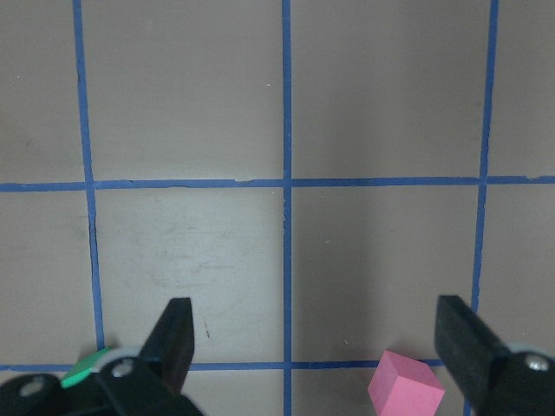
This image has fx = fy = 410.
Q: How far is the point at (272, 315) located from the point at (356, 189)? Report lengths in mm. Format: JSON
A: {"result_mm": 191}
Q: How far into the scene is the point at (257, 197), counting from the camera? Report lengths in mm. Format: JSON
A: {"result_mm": 493}
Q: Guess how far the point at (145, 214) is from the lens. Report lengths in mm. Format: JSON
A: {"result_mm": 494}
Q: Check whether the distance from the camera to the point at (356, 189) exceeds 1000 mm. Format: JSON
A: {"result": false}
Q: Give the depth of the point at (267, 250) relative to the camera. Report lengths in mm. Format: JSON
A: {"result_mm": 503}
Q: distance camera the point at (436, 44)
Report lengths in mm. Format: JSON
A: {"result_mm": 471}
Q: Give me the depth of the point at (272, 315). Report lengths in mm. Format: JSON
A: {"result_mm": 515}
